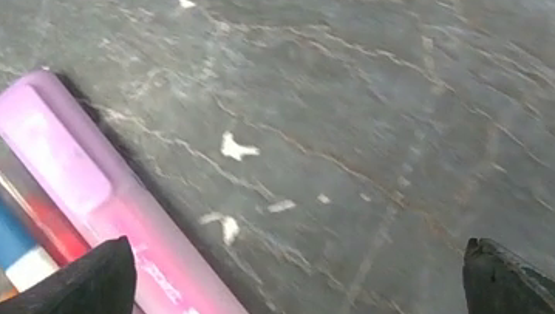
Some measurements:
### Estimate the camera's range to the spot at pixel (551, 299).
around 4.0 inches

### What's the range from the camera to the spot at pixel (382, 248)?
around 8.0 inches

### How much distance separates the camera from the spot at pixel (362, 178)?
around 8.0 inches

